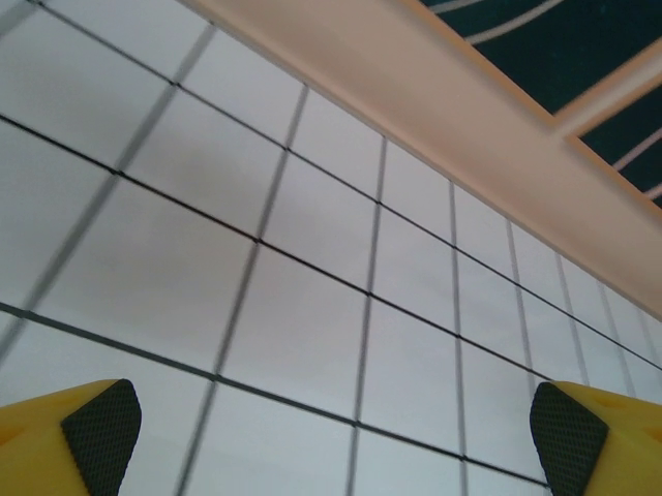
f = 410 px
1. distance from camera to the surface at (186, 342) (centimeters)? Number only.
23.3
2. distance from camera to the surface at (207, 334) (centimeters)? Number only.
24.2
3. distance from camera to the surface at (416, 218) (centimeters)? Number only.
40.9
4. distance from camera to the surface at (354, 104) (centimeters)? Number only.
43.8
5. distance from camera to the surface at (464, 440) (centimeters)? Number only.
31.5
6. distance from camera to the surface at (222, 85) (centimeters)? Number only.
34.3
